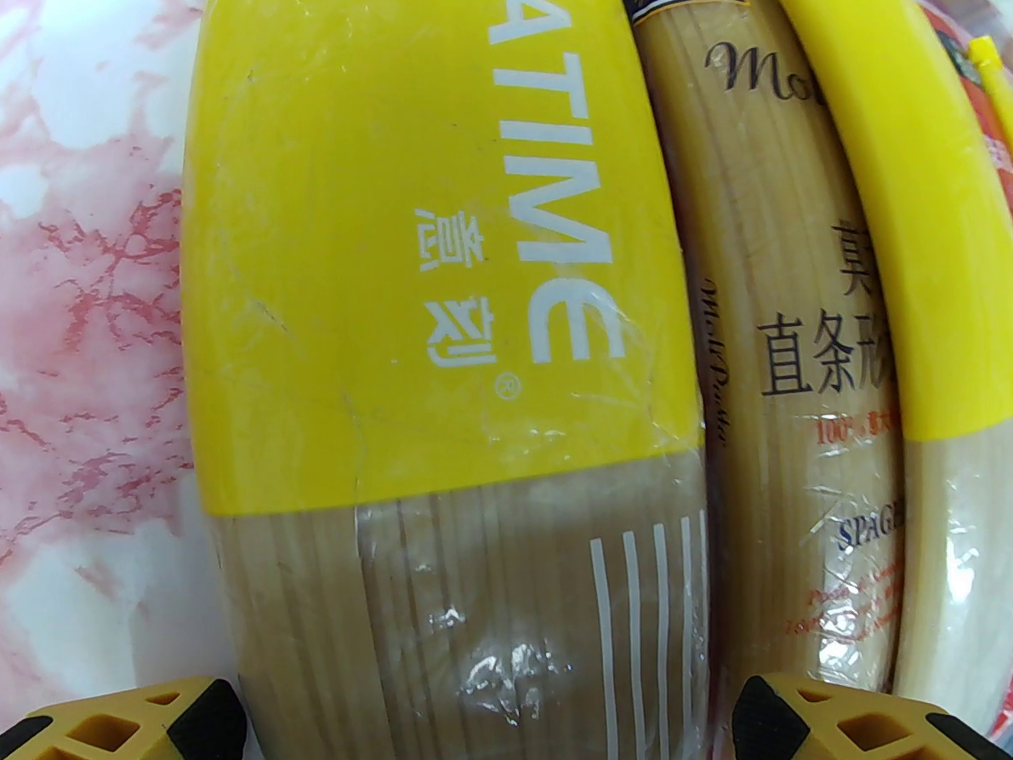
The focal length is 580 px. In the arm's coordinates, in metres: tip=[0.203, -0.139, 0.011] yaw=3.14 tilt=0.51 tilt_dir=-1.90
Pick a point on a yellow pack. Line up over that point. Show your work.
Yellow pack: pixel (433, 272)
Going straight down, the gripper lands at: (453, 700)
Error right in the picture ≈ -0.005 m
Error up in the picture ≈ 0.067 m
Picture right, in the arm's axes = (cos(yaw), sin(yaw)) = (cos(3.14), sin(3.14)) = (-1.000, 0.002)
Picture up, in the arm's axes = (-sin(yaw), cos(yaw)) = (-0.002, -1.000)
Move = error right · picture right + error up · picture up = -0.005 · (-1.000, 0.002) + 0.067 · (-0.002, -1.000) = (0.005, -0.067) m
Target = tip + move = (0.203, -0.139) + (0.005, -0.067) = (0.208, -0.206) m
Distance to move = √(0.005² + (-0.067)²) = 0.067 m
Lined up before moving (within 0.02 m)? 0.067 ≥ 0.02, so no
